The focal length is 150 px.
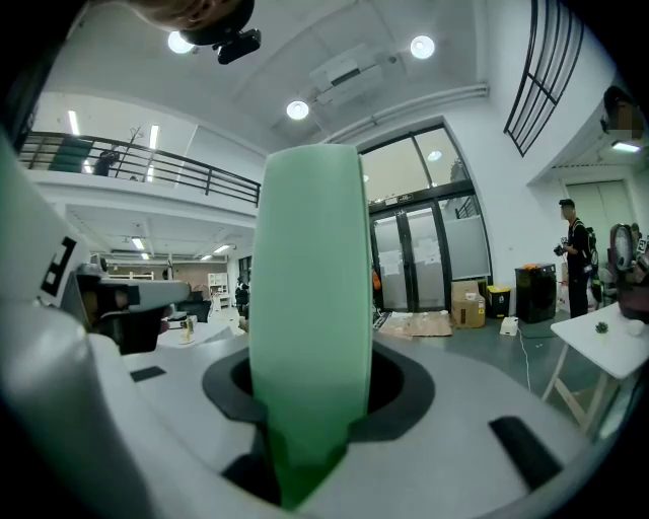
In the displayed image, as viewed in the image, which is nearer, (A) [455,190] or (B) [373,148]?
(A) [455,190]

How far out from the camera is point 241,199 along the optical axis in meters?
3.038

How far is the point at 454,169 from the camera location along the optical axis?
2331 millimetres

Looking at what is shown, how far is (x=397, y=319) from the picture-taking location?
2621mm

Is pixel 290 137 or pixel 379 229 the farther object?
pixel 290 137

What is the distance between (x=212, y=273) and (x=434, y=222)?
8592mm

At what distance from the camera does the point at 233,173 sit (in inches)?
115.37

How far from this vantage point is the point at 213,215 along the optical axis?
240.3 centimetres

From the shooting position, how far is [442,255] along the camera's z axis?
8.257 ft

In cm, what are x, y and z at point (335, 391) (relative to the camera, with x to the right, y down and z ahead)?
(0.7, 9.1, 8.2)

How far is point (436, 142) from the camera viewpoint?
2480 millimetres

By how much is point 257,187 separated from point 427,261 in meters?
4.124

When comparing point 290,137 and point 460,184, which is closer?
point 460,184

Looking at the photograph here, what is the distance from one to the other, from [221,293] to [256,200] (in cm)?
558.5

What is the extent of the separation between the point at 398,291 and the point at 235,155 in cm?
489.2

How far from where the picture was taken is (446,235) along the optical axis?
2.486m

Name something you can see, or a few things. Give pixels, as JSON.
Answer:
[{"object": "folder", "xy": [308, 305]}]

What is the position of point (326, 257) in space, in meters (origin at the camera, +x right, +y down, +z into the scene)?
(0.001, 0.001, 0.094)
